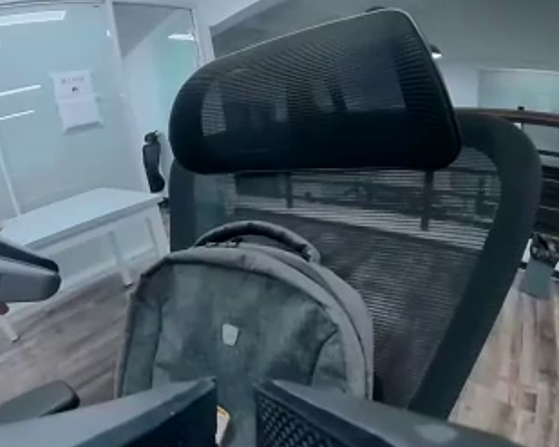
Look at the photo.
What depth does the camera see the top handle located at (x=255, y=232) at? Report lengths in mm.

about 299 millimetres

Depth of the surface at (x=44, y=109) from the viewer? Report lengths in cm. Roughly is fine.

about 157 centimetres

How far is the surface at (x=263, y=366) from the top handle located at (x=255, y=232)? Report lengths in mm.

about 144 millimetres

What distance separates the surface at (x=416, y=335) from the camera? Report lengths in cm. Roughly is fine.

about 26 centimetres

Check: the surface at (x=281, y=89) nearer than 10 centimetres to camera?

no

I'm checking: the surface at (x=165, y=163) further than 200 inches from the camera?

no

